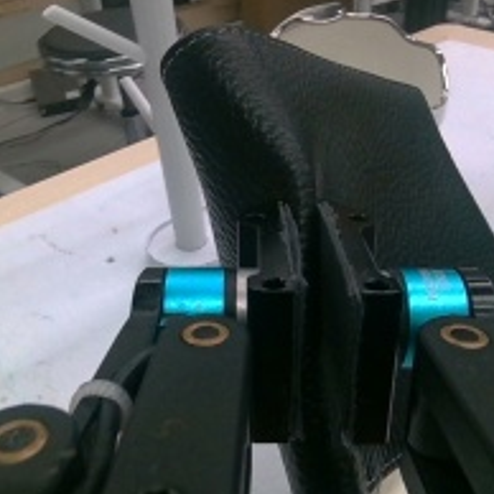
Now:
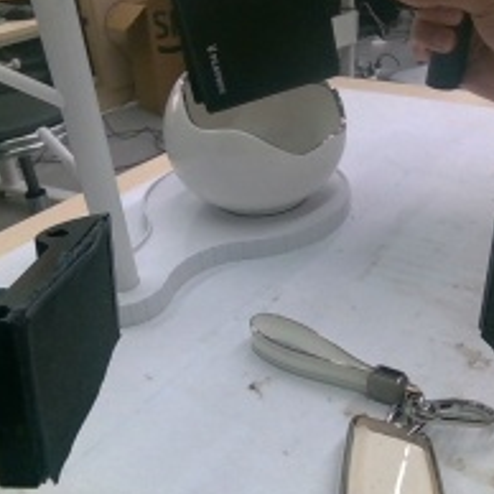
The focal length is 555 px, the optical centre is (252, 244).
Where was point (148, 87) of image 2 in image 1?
[254, 9]
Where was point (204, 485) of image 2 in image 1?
hidden
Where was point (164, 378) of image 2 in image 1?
hidden
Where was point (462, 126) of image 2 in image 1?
out of view
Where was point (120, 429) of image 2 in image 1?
hidden
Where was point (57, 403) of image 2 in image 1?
on the gripper
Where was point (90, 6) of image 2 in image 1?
out of view
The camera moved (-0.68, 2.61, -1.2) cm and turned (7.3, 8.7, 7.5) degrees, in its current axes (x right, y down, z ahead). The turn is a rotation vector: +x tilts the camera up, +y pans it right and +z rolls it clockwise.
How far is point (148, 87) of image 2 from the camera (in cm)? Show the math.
In image 1: (254, 9)
Lens distortion: small
Without the rotation = (254, 9) rotated by (-7.3, -8.7, -7.5) degrees = (146, 93)
Disparity in y = 93 - 87 = 6 px, too small to triangulate
Depth by eye ~ 272.8 cm
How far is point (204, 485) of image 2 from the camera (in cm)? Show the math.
In image 1: hidden, so can't triangulate
Depth by eye ~ 23.8 cm
